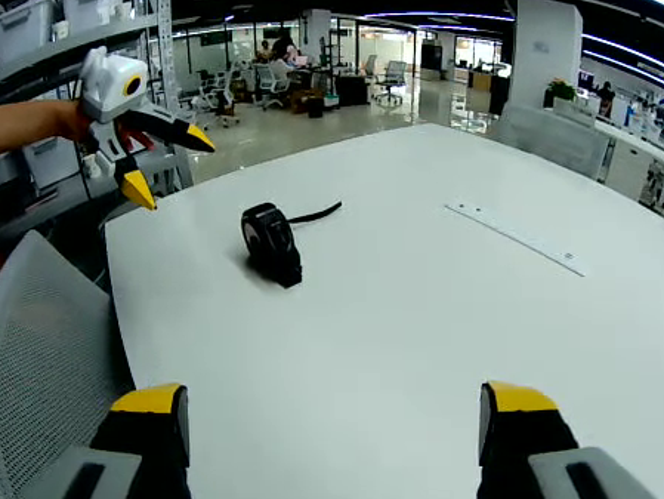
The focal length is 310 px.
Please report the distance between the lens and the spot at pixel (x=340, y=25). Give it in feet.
16.5 feet.
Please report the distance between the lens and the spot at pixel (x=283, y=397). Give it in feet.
0.9 feet.
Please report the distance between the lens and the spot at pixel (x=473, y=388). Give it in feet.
0.9 feet.
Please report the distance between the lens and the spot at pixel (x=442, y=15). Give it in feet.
15.2 feet.
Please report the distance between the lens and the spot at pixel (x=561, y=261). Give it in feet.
1.4 feet.
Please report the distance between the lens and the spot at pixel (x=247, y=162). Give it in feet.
9.3 feet.
